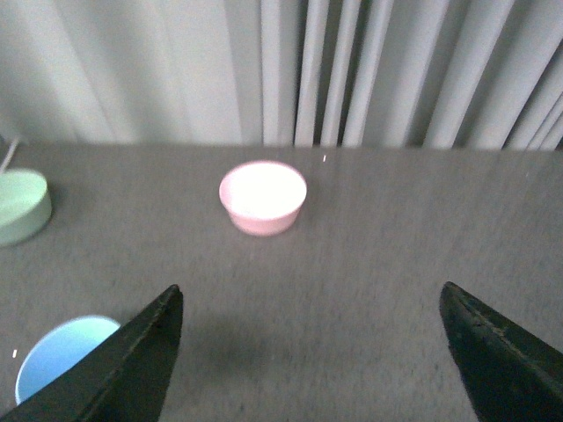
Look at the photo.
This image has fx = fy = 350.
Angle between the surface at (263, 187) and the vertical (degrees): 39°
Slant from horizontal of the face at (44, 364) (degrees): 74°
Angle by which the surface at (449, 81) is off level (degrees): 87°
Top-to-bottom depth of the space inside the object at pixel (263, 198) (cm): 4.2 cm
